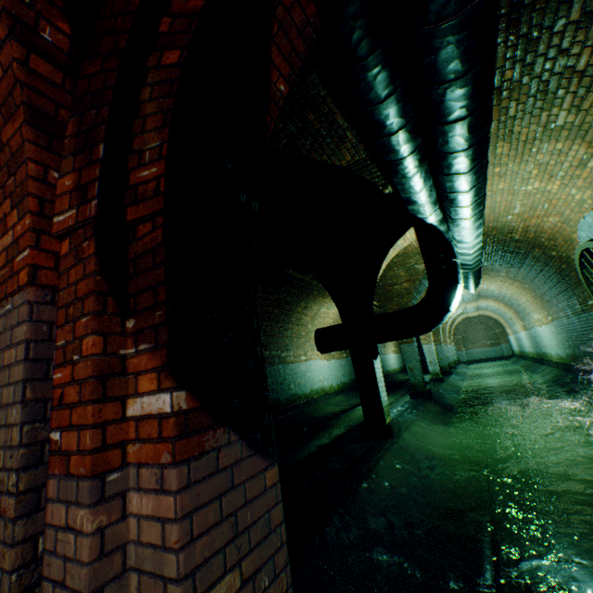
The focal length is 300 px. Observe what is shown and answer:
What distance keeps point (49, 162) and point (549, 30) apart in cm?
444

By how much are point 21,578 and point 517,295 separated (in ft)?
58.2

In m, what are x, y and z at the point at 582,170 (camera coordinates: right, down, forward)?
(4.46, -1.96, 4.62)

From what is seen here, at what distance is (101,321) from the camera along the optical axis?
1.31m

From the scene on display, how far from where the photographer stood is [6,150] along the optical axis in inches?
64.7

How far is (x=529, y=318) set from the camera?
50.6 feet

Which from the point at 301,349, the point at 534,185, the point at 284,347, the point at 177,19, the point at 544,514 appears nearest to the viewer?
the point at 177,19

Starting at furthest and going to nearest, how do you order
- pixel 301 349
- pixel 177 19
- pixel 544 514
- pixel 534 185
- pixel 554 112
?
pixel 301 349 → pixel 534 185 → pixel 554 112 → pixel 544 514 → pixel 177 19

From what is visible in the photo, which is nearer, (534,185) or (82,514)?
(82,514)

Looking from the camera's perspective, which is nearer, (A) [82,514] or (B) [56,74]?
(A) [82,514]

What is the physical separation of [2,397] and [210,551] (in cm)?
124

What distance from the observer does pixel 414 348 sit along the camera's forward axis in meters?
10.1

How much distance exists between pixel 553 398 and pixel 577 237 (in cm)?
498

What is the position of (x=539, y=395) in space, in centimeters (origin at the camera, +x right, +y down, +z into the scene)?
(775, 314, 945)

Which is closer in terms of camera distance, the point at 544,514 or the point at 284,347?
the point at 544,514

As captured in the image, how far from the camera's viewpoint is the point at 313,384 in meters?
13.7

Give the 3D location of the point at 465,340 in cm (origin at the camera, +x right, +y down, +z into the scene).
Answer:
(1774, 462, 3111)

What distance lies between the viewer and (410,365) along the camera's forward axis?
33.2 feet

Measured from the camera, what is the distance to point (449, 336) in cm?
2723

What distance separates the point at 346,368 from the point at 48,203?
17226 mm

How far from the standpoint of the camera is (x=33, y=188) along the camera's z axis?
153cm

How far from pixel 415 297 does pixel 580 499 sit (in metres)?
7.63

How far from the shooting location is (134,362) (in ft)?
4.45
